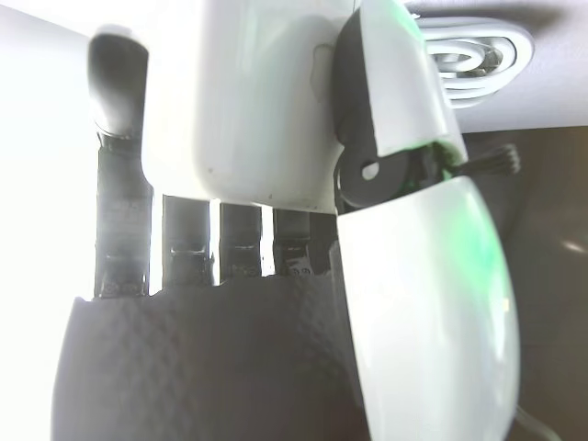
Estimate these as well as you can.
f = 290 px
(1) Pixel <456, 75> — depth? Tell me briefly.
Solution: It's roughly 21.8 centimeters from the lens.
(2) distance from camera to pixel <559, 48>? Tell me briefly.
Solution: Somewhere near 23.5 centimeters.
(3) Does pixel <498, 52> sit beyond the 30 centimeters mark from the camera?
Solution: no
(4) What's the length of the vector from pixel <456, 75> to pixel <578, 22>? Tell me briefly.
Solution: Just about 9.2 centimeters.
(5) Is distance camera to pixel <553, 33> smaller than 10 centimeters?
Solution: no
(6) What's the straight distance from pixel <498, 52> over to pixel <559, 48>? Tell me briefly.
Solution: Approximately 8.7 centimeters.
